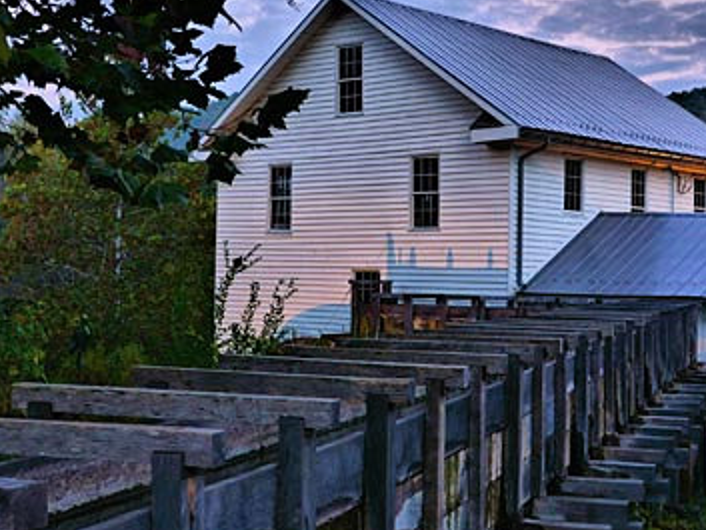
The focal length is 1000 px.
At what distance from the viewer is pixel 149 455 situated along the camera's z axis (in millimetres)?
3185

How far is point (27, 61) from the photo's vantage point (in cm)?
401

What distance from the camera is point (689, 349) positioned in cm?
2013

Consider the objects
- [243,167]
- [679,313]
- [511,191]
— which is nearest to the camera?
[679,313]

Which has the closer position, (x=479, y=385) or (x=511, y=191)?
(x=479, y=385)

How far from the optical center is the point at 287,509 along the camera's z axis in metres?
3.66

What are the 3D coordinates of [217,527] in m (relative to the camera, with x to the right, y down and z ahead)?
(-0.44, 0.84, 3.23)

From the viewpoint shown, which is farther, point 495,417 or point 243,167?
point 243,167

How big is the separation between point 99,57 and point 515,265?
68.8 ft

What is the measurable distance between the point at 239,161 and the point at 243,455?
959 inches

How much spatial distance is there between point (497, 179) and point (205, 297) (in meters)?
8.33

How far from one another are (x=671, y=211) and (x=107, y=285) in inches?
712

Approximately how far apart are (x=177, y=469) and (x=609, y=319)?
1139cm

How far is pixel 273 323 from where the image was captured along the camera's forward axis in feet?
45.6

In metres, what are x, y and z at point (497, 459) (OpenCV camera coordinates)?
(0.92, 1.24, 6.53)

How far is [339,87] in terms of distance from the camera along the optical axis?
27.1 m

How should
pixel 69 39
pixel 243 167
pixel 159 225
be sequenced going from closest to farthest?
pixel 69 39 < pixel 243 167 < pixel 159 225

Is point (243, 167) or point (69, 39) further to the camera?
point (243, 167)

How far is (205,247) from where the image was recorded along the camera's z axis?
35.4 meters

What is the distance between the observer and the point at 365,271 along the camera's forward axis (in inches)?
1058

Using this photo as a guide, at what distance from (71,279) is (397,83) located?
16303 millimetres

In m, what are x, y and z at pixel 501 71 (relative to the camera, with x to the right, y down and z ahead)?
(4.07, -5.35, 27.45)

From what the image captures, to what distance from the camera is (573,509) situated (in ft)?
22.9
